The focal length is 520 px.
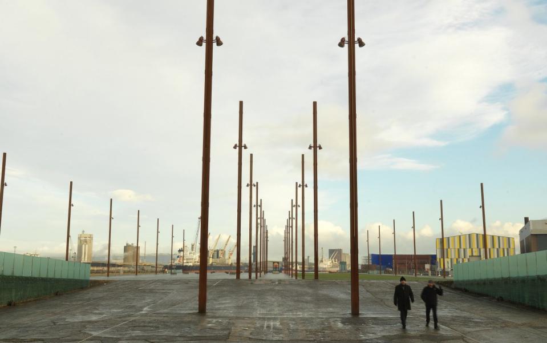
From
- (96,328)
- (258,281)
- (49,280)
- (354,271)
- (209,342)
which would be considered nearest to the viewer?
(209,342)

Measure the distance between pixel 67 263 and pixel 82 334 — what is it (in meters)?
24.1

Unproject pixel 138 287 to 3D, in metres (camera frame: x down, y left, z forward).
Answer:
(8.70, 10.18, 38.94)

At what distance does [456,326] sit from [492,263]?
1516 centimetres

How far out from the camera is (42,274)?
33.5 meters

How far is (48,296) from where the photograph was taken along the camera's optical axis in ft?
112

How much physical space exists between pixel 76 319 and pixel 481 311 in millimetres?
17997

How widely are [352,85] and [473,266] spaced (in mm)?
20217

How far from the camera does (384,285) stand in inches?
1537

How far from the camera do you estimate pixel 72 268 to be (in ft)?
130

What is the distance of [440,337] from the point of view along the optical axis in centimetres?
1588

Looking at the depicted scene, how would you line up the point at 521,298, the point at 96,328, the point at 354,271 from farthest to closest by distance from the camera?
the point at 521,298
the point at 354,271
the point at 96,328

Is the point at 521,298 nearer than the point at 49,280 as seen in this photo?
Yes

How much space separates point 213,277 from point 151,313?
122 feet

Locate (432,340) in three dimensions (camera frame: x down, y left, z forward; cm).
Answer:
(499, -471, 1530)

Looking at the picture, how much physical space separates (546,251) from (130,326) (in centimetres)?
1914

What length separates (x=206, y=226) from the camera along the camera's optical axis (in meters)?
23.1

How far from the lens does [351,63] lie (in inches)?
938

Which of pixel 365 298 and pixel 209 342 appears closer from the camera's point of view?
pixel 209 342

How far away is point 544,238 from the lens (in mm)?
66438

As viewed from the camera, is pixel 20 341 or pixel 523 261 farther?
pixel 523 261

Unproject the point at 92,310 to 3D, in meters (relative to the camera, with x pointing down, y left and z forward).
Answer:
(6.74, 8.84, 25.20)

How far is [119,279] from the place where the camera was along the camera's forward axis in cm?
5219
